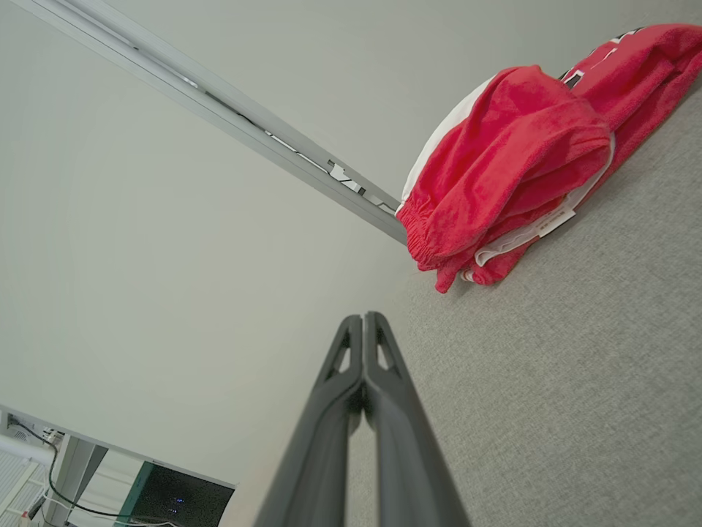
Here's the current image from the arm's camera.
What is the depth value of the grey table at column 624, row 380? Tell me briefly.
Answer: The camera is separated from the grey table at column 624, row 380 by 0.154 metres.
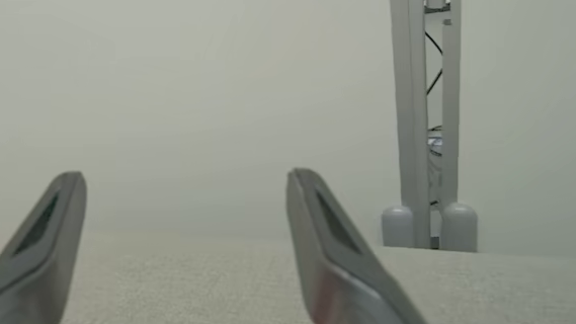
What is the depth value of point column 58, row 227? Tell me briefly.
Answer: The camera is separated from point column 58, row 227 by 0.088 metres.
